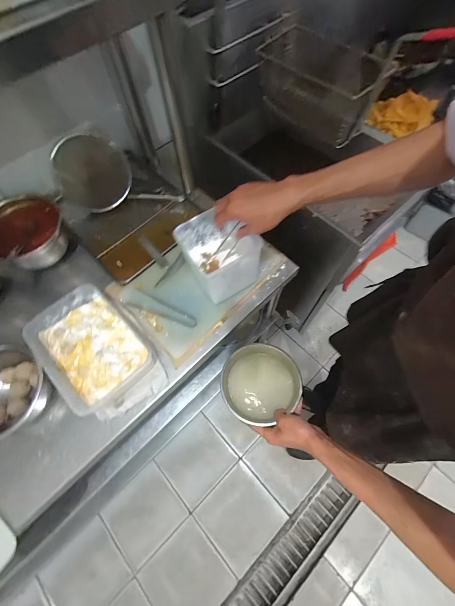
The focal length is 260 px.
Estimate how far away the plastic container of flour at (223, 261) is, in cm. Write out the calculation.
Opposite edges: (203, 212), (245, 288)
Physical span ≈ 19.1 cm
Span in the image = √((245 - 203)² + (288 - 212)²) = 87 px
Depth = focal length × physical span / span in the image = 260 × 19.1 / 87 = 57.1 cm
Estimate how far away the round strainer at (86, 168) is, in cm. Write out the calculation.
Opposite edges: (53, 173), (132, 173)
Physical span ≈ 21.4 cm
Span in the image = 132 - 53 = 79 px
Depth = focal length × physical span / span in the image = 260 × 21.4 / 79 = 70.4 cm
